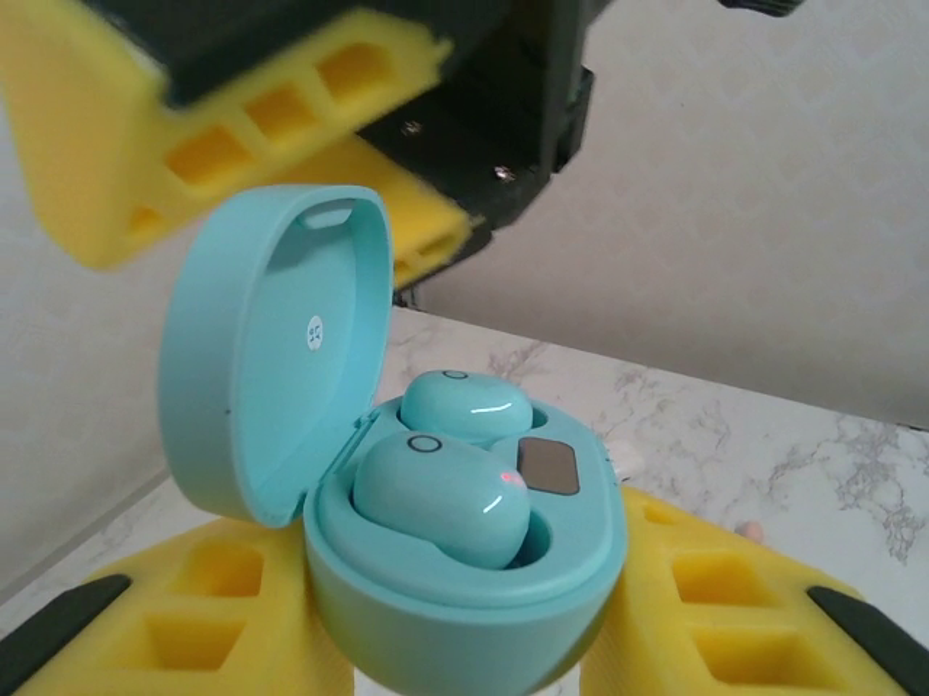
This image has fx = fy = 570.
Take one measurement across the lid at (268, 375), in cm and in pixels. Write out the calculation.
Actual size ~ 3.6 cm
Endpoints: (244, 518), (300, 185)
Size in pixels = sqrt((300 - 244)**2 + (518 - 185)**2) = 338 px
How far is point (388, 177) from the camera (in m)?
0.131
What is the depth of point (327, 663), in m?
0.069
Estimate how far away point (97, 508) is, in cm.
51.6
